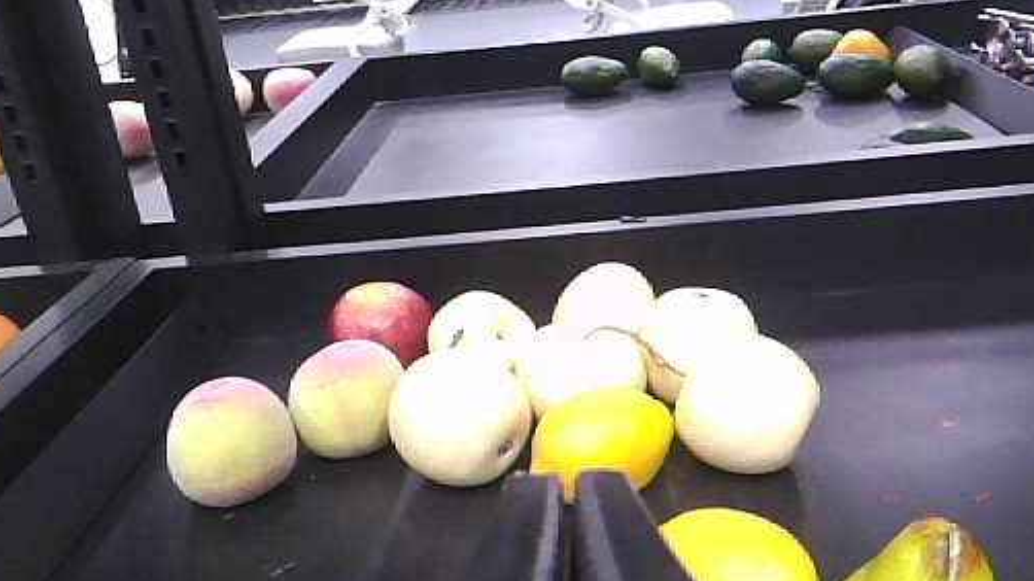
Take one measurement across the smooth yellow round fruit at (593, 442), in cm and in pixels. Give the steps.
True size ≈ 8.4 cm
Opposite edges: (531, 452), (672, 430)
Apparent size = √((672 − 531)² + (452 − 430)²) = 143 px
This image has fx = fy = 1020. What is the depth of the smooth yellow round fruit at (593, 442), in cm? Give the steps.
Depth = focal length × true size ÷ apparent size = 1020 × 8.4 ÷ 143 = 59.9 cm
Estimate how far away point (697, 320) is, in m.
0.660
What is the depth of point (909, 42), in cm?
146.0
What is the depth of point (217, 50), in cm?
87.2
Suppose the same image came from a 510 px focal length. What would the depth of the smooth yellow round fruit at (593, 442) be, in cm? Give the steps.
Depth = focal length × true size ÷ apparent size = 510 × 8.4 ÷ 143 = 30.0 cm
